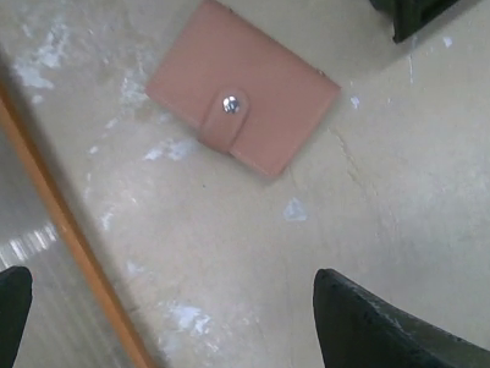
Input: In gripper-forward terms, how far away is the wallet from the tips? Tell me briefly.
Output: Depth-wise, along the approach, the wallet lies in front of the fingers by 17.2 cm.
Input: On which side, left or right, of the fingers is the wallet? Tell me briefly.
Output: The side of the gripper that the wallet is on is the right.
